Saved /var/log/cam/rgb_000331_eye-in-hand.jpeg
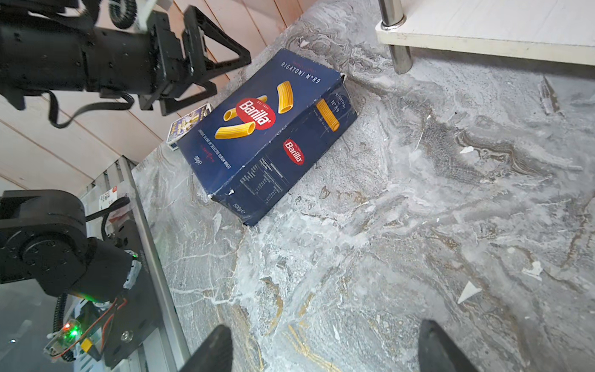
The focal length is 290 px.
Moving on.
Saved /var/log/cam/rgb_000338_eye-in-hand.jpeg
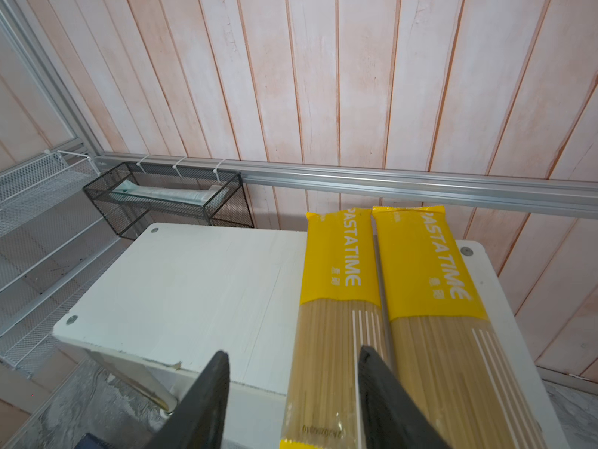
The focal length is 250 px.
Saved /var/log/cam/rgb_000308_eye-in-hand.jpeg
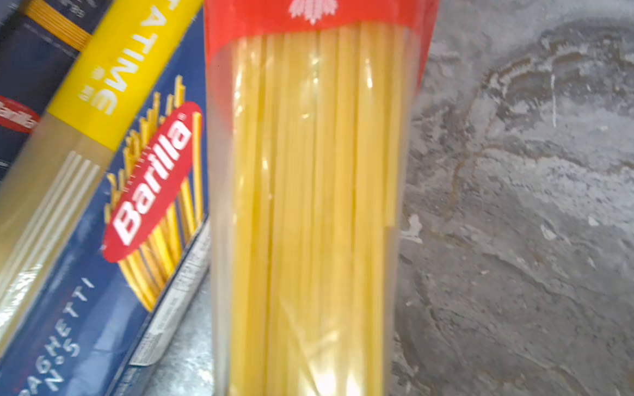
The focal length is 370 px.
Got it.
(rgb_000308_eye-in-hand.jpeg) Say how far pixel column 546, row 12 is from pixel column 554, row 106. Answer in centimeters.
Around 5.2 cm.

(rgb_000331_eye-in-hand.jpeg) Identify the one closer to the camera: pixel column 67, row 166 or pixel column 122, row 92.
Pixel column 122, row 92.

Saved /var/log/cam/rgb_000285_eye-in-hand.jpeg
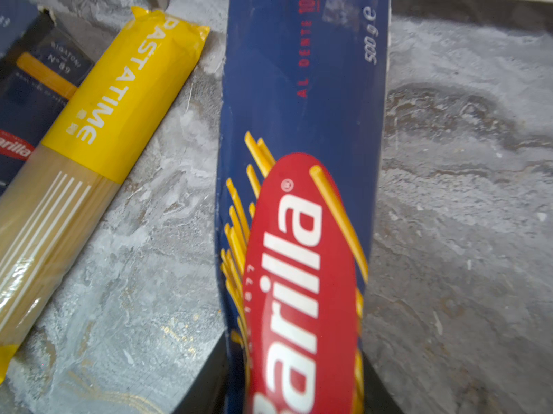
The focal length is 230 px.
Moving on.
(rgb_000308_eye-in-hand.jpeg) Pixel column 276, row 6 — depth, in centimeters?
Around 6.8 cm.

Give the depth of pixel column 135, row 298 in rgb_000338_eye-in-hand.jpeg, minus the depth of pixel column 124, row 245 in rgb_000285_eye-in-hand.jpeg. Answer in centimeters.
12.6 cm.

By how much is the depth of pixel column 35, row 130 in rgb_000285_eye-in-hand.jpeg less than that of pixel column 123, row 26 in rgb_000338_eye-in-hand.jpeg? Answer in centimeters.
23.2 cm.

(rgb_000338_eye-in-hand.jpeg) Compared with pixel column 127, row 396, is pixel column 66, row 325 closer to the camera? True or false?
True.

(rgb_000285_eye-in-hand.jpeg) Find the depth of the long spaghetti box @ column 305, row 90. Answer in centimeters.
Around 7.6 cm.

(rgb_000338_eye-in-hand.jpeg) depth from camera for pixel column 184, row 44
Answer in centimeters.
Around 41.3 cm.

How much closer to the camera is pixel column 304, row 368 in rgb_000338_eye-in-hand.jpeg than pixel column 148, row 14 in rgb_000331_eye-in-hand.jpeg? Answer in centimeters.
8.4 cm.

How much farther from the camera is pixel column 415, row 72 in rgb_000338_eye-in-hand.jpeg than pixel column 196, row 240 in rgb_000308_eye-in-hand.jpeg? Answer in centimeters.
15.5 cm.

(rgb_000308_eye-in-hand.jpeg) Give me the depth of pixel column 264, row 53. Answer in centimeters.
Around 6.8 cm.

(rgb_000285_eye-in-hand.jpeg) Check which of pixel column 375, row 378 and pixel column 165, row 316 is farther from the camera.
Pixel column 165, row 316.

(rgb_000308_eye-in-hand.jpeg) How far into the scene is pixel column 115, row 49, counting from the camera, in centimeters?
Around 20.7 cm.

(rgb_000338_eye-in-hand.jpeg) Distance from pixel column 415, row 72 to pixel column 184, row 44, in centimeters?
Around 37.1 cm.

